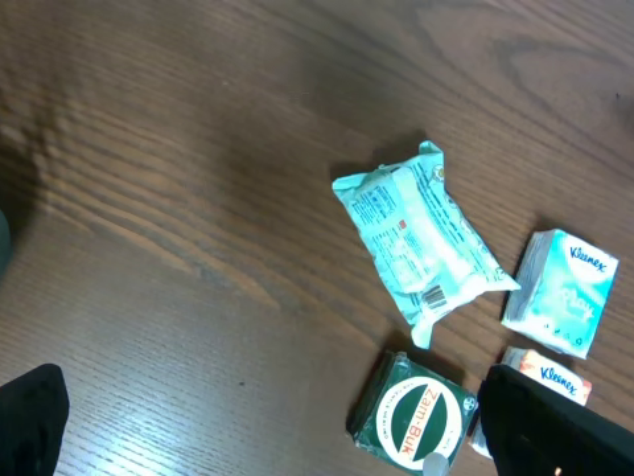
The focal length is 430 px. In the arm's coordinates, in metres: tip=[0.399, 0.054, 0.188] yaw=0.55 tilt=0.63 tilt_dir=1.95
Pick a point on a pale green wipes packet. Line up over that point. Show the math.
Pale green wipes packet: at (439, 269)
Where the gripper would land: (233, 336)
Gap right in the picture ≈ 0.128 m
Gap up in the picture ≈ 0.044 m
Picture right, in the arm's axes = (cos(yaw), sin(yaw)) = (cos(0.55), sin(0.55)) = (0.853, 0.523)
Picture up, in the arm's axes = (-sin(yaw), cos(yaw)) = (-0.523, 0.853)
Move = gap right × picture right + gap up × picture up = 0.128 × (0.853, 0.523) + 0.044 × (-0.523, 0.853) = (0.086, 0.104) m
Target = tip + move = (0.399, 0.054) + (0.086, 0.104) = (0.485, 0.158) m
Distance to move = √(0.086² + 0.104²) = 0.135 m
Lined up to begin with (within 0.02 m)? 0.135 ≥ 0.02, so no
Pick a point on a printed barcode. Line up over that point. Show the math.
Printed barcode: at (432, 296)
Where the gripper would land: (233, 336)
Gap right in the picture ≈ 0.125 m
Gap up in the picture ≈ 0.026 m
Picture right, in the arm's axes = (cos(yaw), sin(yaw)) = (cos(0.55), sin(0.55)) = (0.853, 0.523)
Picture up, in the arm's axes = (-sin(yaw), cos(yaw)) = (-0.523, 0.853)
Move = gap right × picture right + gap up × picture up = 0.125 × (0.853, 0.523) + 0.026 × (-0.523, 0.853) = (0.093, 0.088) m
Target = tip + move = (0.399, 0.054) + (0.093, 0.088) = (0.492, 0.142) m
Distance to move = √(0.093² + 0.088²) = 0.128 m
Lined up to begin with (within 0.02 m)? 0.128 ≥ 0.02, so no
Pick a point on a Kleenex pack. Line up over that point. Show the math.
Kleenex pack: at (567, 270)
Where the gripper would land: (233, 336)
Gap right in the picture ≈ 0.221 m
Gap up in the picture ≈ 0.045 m
Picture right, in the arm's axes = (cos(yaw), sin(yaw)) = (cos(0.55), sin(0.55)) = (0.853, 0.523)
Picture up, in the arm's axes = (-sin(yaw), cos(yaw)) = (-0.523, 0.853)
Move = gap right × picture right + gap up × picture up = 0.221 × (0.853, 0.523) + 0.045 × (-0.523, 0.853) = (0.165, 0.154) m
Target = tip + move = (0.399, 0.054) + (0.165, 0.154) = (0.564, 0.208) m
Distance to move = √(0.165² + 0.154²) = 0.226 m
Lined up to begin with (within 0.02 m)? 0.226 ≥ 0.02, so no
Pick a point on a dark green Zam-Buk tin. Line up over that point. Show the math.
Dark green Zam-Buk tin: at (408, 422)
Where the gripper would land: (233, 336)
Gap right in the picture ≈ 0.109 m
Gap up in the picture ≈ -0.052 m
Picture right, in the arm's axes = (cos(yaw), sin(yaw)) = (cos(0.55), sin(0.55)) = (0.853, 0.523)
Picture up, in the arm's axes = (-sin(yaw), cos(yaw)) = (-0.523, 0.853)
Move = gap right × picture right + gap up × picture up = 0.109 × (0.853, 0.523) + (-0.052) × (-0.523, 0.853) = (0.120, 0.013) m
Target = tip + move = (0.399, 0.054) + (0.120, 0.013) = (0.519, 0.067) m
Distance to move = √(0.120² + 0.013²) = 0.121 m
Lined up to begin with (within 0.02 m)? 0.121 ≥ 0.02, so no
